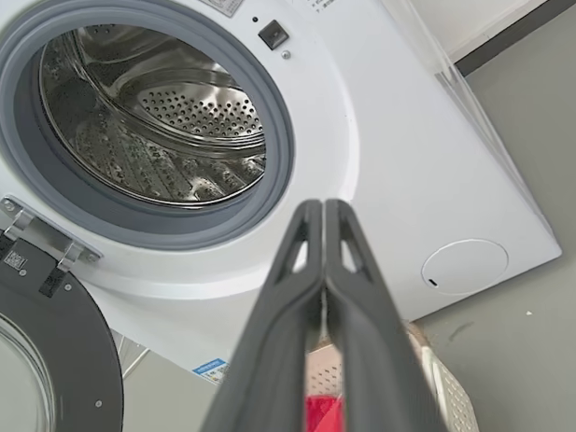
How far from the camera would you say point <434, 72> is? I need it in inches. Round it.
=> 17
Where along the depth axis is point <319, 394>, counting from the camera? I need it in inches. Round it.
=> 24
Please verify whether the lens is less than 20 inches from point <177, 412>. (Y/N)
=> N.
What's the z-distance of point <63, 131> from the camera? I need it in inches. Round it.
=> 24
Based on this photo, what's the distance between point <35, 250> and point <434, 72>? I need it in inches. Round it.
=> 21
